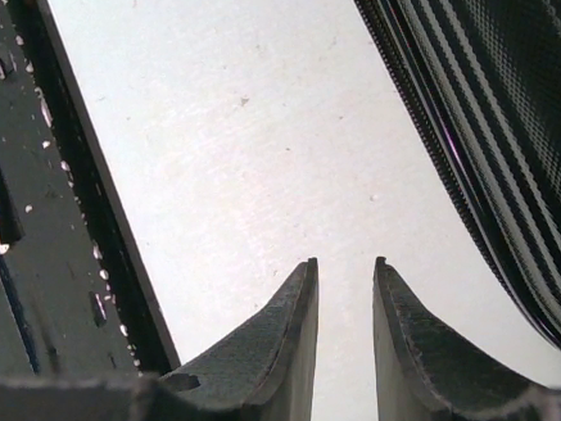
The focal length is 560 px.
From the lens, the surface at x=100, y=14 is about 334 mm away.
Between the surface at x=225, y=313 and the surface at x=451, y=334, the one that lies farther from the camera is the surface at x=225, y=313.
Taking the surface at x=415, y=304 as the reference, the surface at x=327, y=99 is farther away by 191 mm.
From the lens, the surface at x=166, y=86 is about 322 mm away.
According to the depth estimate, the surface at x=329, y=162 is 296 mm from the camera.
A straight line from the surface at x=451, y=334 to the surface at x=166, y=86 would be 265 mm long.
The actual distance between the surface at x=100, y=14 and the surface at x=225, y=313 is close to 186 mm.
